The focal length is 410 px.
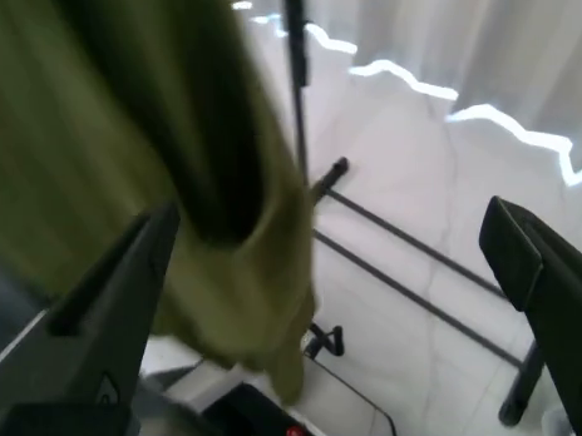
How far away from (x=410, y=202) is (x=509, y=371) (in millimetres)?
527

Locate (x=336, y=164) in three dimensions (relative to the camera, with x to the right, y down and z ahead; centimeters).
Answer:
(14.5, -16.7, 128.4)

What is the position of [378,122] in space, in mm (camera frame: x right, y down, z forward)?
(304, -334, 1418)

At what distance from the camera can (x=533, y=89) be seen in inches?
48.18

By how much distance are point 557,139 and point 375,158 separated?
58.3 centimetres

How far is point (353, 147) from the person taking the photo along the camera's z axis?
1.370m

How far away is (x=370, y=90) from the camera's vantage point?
1497 mm

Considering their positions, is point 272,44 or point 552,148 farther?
point 272,44

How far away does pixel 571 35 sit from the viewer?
1.050m

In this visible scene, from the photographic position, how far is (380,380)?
97.9 cm

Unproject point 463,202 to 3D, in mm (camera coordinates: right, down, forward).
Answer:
(523, -48, 1221)

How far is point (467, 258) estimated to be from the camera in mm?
1125

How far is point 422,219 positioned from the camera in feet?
3.940

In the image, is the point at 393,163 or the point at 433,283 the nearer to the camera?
the point at 433,283

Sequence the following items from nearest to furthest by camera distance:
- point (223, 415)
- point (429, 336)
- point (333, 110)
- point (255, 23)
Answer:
point (223, 415)
point (429, 336)
point (333, 110)
point (255, 23)

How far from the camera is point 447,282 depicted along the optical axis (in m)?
1.086

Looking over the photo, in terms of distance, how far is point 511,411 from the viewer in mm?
886

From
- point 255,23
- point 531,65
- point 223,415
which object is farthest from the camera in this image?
point 255,23

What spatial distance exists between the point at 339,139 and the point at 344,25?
48.3cm

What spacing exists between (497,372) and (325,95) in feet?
3.464

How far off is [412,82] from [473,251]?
0.702 meters

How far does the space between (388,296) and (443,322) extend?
15.2 centimetres

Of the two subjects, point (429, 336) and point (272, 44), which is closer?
point (429, 336)
